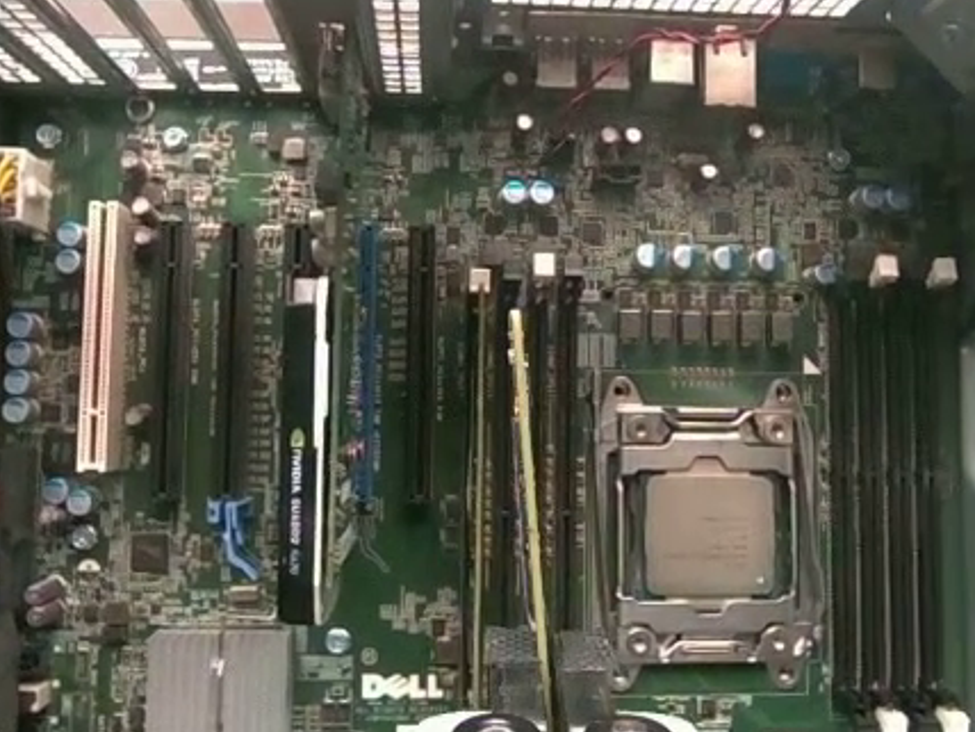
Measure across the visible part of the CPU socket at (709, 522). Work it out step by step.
Physical span ≈ 8.3 cm
Endpoints: (709, 409), (709, 662)
Span in pixels = 662 − 409 = 253 px
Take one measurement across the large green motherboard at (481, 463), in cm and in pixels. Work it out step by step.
Physical span ≈ 26.6 cm
Endpoints: (46, 475), (850, 454)
Span in pixels = √((850 − 46)² + (475 − 454)²) = 804 px
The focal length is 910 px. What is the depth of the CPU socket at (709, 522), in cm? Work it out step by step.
Distance from the camera = focal length × physical span ÷ span in pixels = 910 × 8.3 ÷ 253 = 29.9 cm
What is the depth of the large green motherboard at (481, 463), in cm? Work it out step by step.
Distance from the camera = focal length × physical span ÷ span in pixels = 910 × 26.6 ÷ 804 = 30.1 cm
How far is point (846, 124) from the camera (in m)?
0.32
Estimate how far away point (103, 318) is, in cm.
28.3
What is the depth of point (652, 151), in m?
0.31
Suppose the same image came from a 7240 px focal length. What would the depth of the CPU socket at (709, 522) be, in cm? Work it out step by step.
Distance from the camera = focal length × physical span ÷ span in pixels = 7240 × 8.3 ÷ 253 = 237.5 cm
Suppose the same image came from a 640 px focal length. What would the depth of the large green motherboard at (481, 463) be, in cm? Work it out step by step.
Distance from the camera = focal length × physical span ÷ span in pixels = 640 × 26.6 ÷ 804 = 21.2 cm
